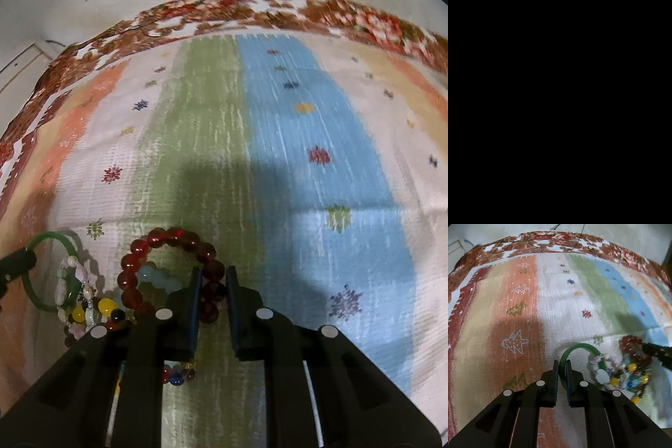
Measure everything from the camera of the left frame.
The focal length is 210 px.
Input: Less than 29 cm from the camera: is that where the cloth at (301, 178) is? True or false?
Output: True
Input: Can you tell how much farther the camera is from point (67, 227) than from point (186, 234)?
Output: About 3.2 cm
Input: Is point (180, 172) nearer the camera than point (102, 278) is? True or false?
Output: False
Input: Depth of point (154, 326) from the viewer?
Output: About 6.6 cm
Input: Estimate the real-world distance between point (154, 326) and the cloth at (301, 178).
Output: About 13.8 cm
